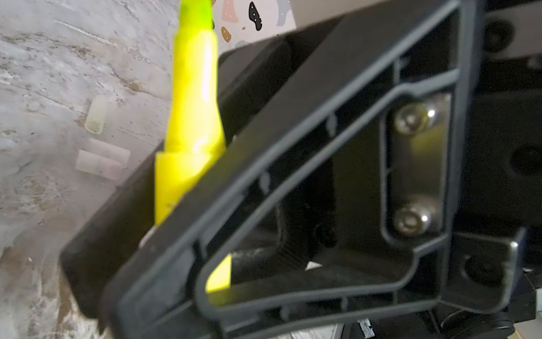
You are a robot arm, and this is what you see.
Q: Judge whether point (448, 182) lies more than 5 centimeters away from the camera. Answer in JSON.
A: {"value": true}
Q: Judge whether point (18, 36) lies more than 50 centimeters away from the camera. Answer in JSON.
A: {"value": false}
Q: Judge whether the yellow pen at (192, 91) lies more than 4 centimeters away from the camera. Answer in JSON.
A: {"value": true}
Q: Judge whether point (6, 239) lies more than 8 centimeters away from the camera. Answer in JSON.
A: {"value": true}
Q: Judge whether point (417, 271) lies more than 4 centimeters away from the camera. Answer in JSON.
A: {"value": true}
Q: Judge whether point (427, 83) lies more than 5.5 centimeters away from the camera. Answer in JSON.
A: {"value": true}
